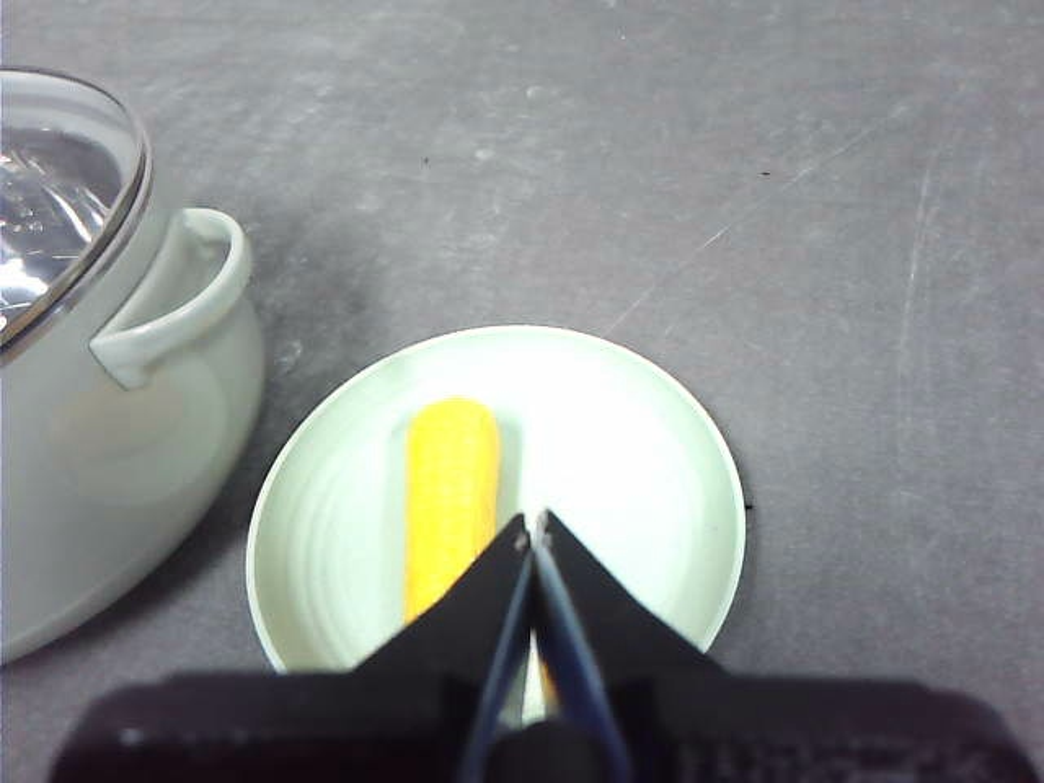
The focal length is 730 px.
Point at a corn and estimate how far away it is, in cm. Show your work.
Position in the image: (449, 490)
Edges: (404, 510), (496, 511)
Size in pixels = sqrt((496 - 404)^2 + (511 - 510)^2) = 92 px
Actual size: about 3.7 cm
Depth = focal length * actual size / size in pixels = 730 * 3.7 / 92 = 29.4 cm
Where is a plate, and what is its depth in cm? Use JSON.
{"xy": [637, 455], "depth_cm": 33.5}
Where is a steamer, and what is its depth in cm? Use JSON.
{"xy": [98, 410], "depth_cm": 25.1}
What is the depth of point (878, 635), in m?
0.282
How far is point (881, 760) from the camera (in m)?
0.053
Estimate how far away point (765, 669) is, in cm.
27.7
